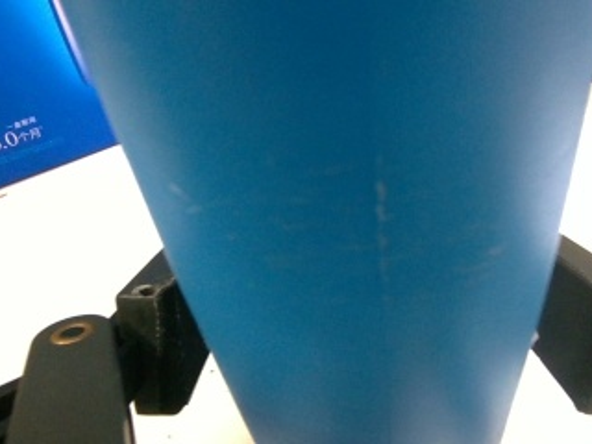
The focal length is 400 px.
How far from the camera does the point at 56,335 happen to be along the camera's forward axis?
6.5 centimetres

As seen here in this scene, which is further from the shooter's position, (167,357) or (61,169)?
(61,169)

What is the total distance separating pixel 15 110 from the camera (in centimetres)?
28.5

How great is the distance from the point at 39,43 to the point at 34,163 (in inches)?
3.34

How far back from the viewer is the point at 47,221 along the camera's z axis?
0.862 ft

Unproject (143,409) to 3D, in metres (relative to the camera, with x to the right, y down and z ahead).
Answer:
(-0.028, 0.034, 0.075)

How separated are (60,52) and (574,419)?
345mm

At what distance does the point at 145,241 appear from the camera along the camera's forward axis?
0.755ft

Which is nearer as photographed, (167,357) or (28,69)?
(167,357)

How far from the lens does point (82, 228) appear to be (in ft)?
0.822

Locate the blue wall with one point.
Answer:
[350,211]

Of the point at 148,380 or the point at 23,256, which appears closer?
the point at 148,380

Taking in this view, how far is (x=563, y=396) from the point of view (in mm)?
128

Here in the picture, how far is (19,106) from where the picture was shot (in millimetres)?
285

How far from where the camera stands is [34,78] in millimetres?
281

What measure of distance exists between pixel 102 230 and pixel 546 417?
237 millimetres

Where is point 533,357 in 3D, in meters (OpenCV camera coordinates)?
(0.086, 0.049, 0.139)

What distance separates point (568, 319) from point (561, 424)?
7.7 centimetres
